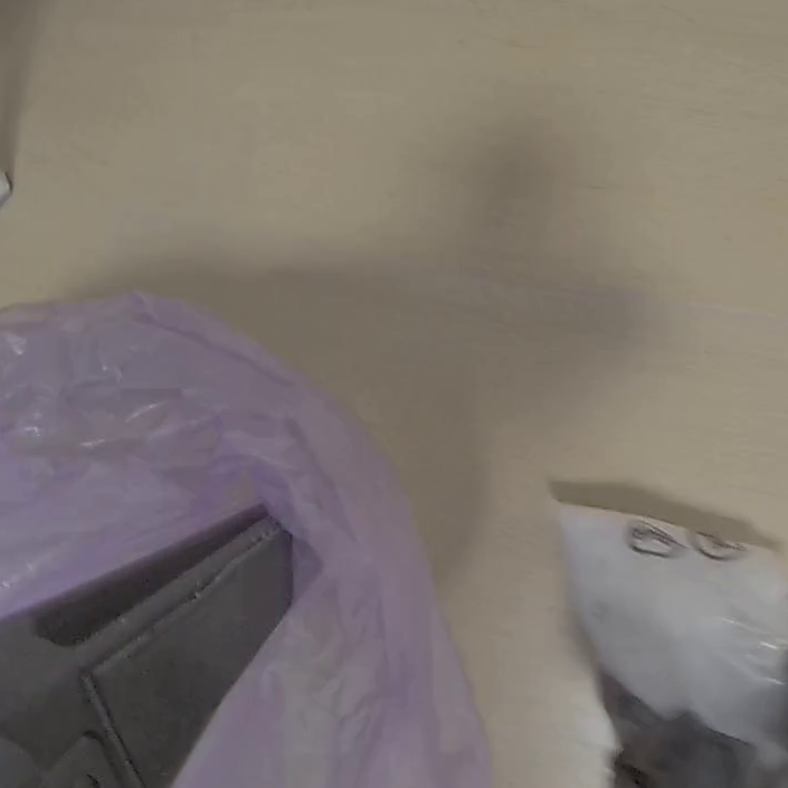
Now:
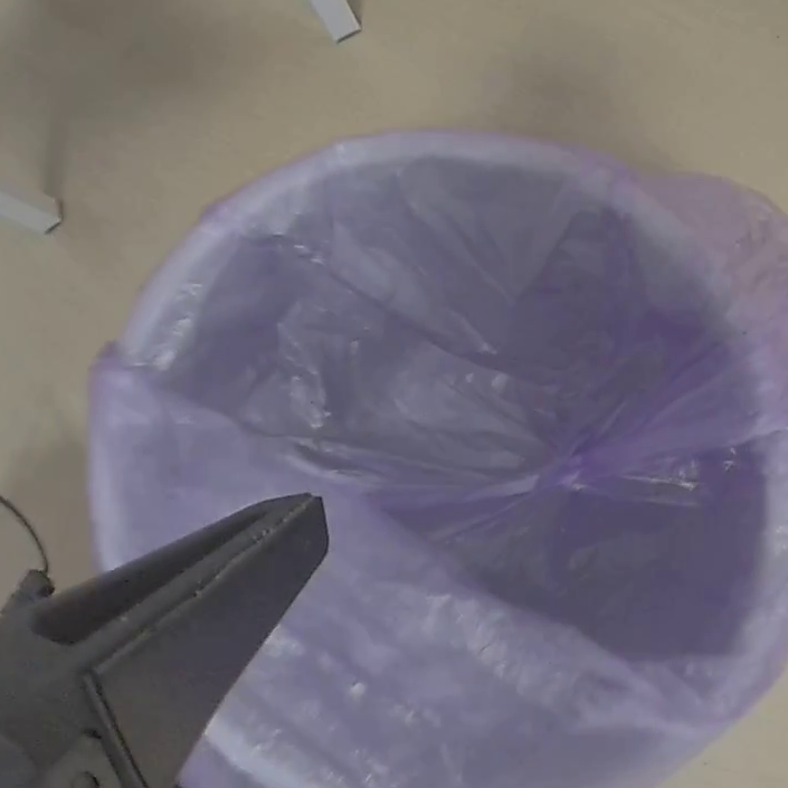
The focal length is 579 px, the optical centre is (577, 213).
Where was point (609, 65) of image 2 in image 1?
[251, 147]
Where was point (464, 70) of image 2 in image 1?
[101, 207]
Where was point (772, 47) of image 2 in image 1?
[454, 54]
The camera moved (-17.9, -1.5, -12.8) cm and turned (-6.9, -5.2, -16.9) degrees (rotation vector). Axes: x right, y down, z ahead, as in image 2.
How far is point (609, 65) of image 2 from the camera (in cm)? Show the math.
In image 1: (251, 147)
Lens distortion: too large to triangulate
Estimated depth ≈ 47.6 cm
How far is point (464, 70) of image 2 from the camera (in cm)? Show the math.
In image 1: (101, 207)
Lens distortion: too large to triangulate
Estimated depth ≈ 47.3 cm
